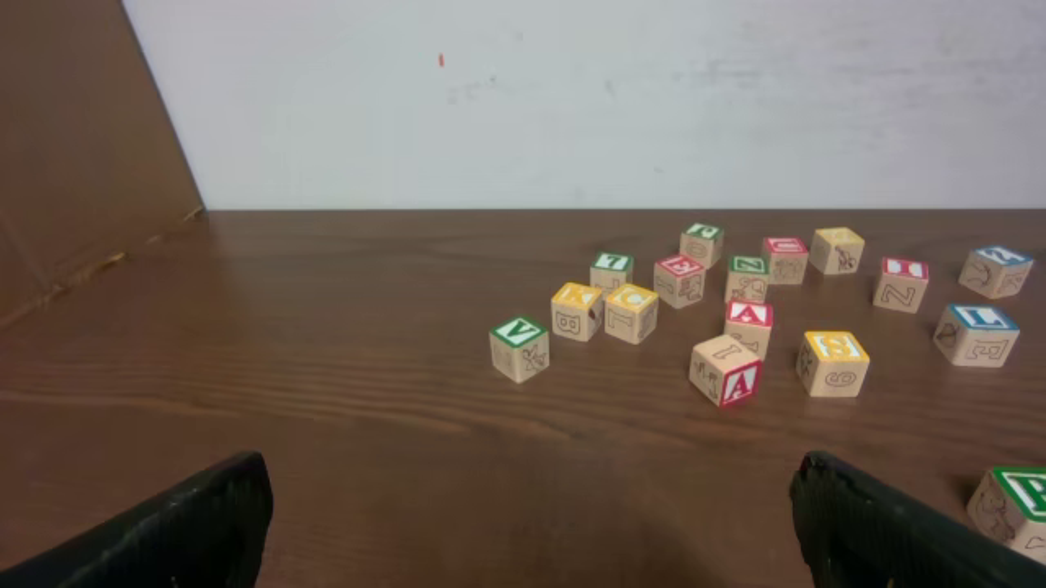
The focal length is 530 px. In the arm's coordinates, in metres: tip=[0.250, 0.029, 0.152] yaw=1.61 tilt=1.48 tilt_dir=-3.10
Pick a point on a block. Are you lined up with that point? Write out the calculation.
Block: at (974, 335)
Going straight down, the gripper lands: below the picture
Error right in the picture ≈ 0.282 m
Error up in the picture ≈ 0.210 m
Picture right, in the arm's axes = (cos(yaw), sin(yaw)) = (cos(1.61), sin(1.61)) = (-0.039, 0.999)
Picture up, in the arm's axes = (-sin(yaw), cos(yaw)) = (-0.999, -0.039)
Move = error right × picture right + error up × picture up = 0.282 × (-0.039, 0.999) + 0.210 × (-0.999, -0.039) = (-0.221, 0.274) m
Goal = tip + move = (0.250, 0.029) + (-0.221, 0.274) = (0.029, 0.303) m
Length of the move = √((-0.221)² + 0.274²) = 0.352 m
Lined up (within 0.02 m)? 0.352 ≥ 0.02, so no
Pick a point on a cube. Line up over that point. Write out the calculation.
Cube: at (724, 365)
Going straight down, the gripper lands: below the picture
Error right in the picture ≈ 0.114 m
Error up in the picture ≈ 0.189 m
Picture right, in the arm's axes = (cos(yaw), sin(yaw)) = (cos(1.61), sin(1.61)) = (-0.039, 0.999)
Picture up, in the arm's axes = (-sin(yaw), cos(yaw)) = (-0.999, -0.039)
Move = error right × picture right + error up × picture up = 0.114 × (-0.039, 0.999) + 0.189 × (-0.999, -0.039) = (-0.193, 0.107) m
Goal = tip + move = (0.250, 0.029) + (-0.193, 0.107) = (0.057, 0.136) m
Length of the move = √((-0.193)² + 0.107²) = 0.221 m
Lined up before moving (within 0.02 m)? 0.221 ≥ 0.02, so no
